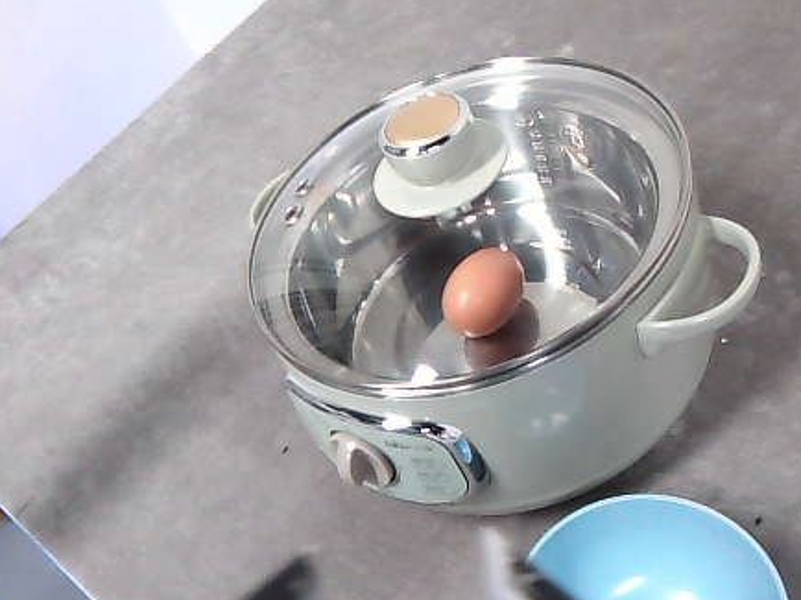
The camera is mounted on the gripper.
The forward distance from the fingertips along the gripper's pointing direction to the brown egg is 34.8 centimetres.
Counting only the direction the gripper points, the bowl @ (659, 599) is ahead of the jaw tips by 23.7 centimetres.
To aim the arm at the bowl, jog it 12.4 centimetres right and 16.6 centimetres down.
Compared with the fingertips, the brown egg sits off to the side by 4.2 centimetres right.
